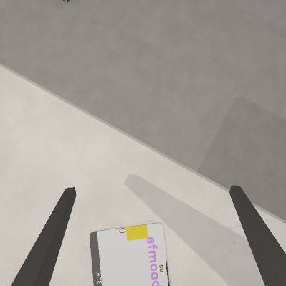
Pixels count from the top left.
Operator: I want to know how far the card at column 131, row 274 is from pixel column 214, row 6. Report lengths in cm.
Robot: About 100.7 cm apart.
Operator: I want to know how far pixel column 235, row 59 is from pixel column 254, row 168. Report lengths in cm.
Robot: About 44.7 cm apart.
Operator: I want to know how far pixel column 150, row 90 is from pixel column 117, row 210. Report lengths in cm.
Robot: About 73.0 cm apart.
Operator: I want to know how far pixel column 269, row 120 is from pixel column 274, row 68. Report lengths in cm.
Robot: About 21.7 cm apart.
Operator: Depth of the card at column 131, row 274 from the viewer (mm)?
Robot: That's 167 mm.
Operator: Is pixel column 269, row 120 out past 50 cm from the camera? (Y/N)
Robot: Y
